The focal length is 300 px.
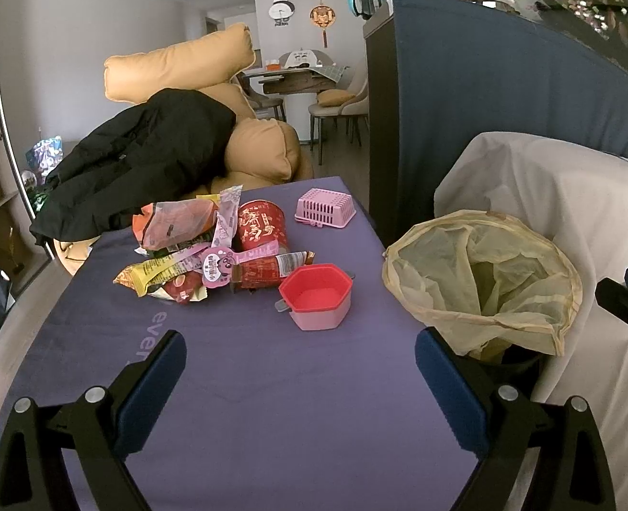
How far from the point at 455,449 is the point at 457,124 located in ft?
1.749

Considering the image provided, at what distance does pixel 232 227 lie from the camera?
0.354m

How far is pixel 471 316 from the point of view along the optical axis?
0.212 m

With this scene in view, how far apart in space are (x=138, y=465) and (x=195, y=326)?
16.5cm

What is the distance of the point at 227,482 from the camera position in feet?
0.525

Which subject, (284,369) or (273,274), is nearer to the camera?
(284,369)

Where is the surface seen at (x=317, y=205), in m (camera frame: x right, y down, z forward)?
(0.005, -0.073, 0.426)

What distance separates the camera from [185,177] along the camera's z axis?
645mm

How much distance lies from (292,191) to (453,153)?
0.332m

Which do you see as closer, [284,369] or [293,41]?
[284,369]

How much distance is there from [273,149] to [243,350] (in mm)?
512

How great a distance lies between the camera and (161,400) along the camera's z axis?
0.079 meters

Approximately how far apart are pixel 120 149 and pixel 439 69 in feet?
2.795

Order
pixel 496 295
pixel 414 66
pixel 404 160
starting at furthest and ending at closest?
pixel 404 160
pixel 414 66
pixel 496 295

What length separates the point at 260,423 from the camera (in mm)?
203

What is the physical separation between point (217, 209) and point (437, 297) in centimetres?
29.0

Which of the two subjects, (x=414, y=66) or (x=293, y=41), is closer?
(x=414, y=66)

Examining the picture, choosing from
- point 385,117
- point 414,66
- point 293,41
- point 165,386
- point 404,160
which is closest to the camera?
point 165,386

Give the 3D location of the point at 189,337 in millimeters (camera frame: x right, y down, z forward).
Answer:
(-131, 88, 285)

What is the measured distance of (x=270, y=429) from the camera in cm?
19.9

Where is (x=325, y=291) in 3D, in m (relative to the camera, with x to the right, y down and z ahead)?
(0.012, 0.038, 0.303)

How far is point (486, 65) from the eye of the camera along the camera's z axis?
0.398 metres

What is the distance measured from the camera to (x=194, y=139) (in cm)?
70.1
